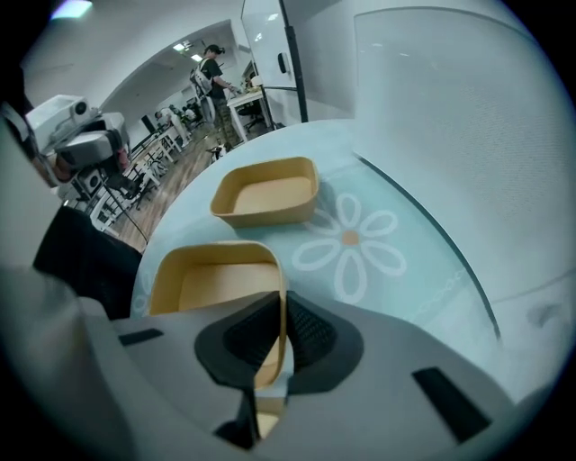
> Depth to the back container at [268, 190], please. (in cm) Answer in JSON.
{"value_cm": 24.6}
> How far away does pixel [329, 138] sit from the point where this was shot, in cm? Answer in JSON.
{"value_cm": 32.3}
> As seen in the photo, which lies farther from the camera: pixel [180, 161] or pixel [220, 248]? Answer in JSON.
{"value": "pixel [180, 161]"}
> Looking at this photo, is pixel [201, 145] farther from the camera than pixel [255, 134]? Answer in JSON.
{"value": true}
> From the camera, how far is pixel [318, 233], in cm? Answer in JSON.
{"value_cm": 18.7}
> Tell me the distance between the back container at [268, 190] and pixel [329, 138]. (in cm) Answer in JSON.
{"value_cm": 24.3}
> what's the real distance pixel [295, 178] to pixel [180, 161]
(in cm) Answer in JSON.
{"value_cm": 384.8}
